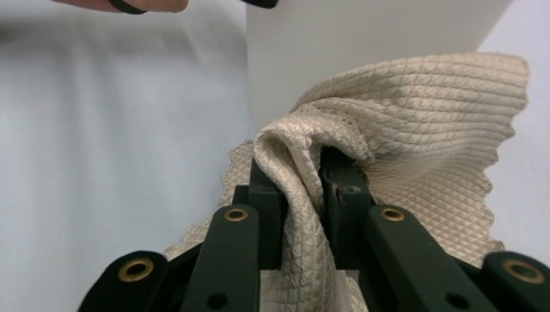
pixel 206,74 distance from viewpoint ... 19.4 cm
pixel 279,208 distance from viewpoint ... 7.8 cm
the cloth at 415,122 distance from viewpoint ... 8.1 cm
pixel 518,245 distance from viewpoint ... 13.3 cm
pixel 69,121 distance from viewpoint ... 16.7 cm
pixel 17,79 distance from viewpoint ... 18.5 cm
